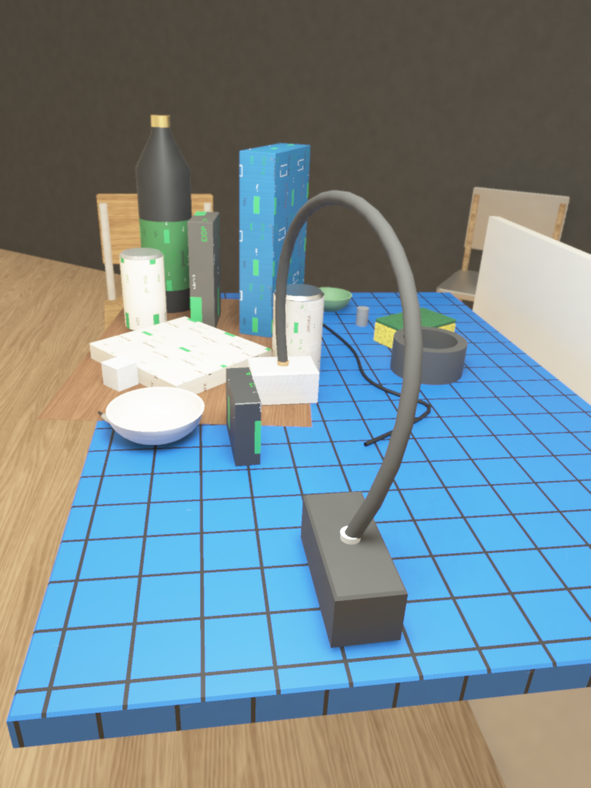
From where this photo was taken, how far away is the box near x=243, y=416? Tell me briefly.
The estimated depth of the box near x=243, y=416 from the camera is 23.8 in.
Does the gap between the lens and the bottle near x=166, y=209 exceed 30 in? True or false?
True
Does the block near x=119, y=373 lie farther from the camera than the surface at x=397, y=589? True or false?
True
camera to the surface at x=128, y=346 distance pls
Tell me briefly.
From the viewpoint of this photo, the surface at x=128, y=346 is 33.4 in away.
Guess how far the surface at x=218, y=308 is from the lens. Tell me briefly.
The range from the camera to the surface at x=218, y=308 is 40.3 in.
